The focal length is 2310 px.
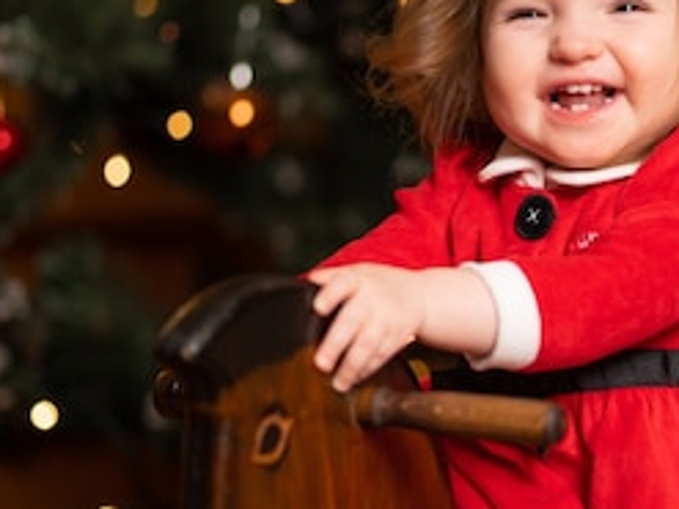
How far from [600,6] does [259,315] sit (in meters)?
0.37

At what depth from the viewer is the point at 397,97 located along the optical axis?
157 cm

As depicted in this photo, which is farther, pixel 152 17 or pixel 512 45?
pixel 152 17

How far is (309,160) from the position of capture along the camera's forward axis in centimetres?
255

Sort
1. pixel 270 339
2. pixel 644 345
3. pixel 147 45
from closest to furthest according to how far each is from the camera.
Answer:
pixel 270 339 → pixel 644 345 → pixel 147 45

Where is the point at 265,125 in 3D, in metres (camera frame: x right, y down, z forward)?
(-0.07, -0.12, 2.15)

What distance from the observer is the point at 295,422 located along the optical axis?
47.6 inches

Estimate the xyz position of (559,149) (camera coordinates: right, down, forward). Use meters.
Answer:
(0.14, -0.07, 1.44)

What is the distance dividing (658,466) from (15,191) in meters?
0.97

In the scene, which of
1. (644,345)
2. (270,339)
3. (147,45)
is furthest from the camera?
(147,45)

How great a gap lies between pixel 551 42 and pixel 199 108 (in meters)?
0.81

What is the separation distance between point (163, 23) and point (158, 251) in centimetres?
108

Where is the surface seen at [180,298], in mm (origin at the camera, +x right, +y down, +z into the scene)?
(-208, 57, 3041)

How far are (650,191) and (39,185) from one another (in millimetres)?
903

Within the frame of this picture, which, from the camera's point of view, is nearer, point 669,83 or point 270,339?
point 270,339

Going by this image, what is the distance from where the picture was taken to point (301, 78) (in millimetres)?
2195

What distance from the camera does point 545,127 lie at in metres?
1.44

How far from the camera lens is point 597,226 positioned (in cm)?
143

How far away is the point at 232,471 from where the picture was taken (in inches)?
45.8

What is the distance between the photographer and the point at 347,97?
7.69 feet

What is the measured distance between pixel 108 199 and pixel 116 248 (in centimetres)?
9

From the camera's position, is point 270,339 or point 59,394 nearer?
point 270,339

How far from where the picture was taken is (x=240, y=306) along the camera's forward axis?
3.85 ft
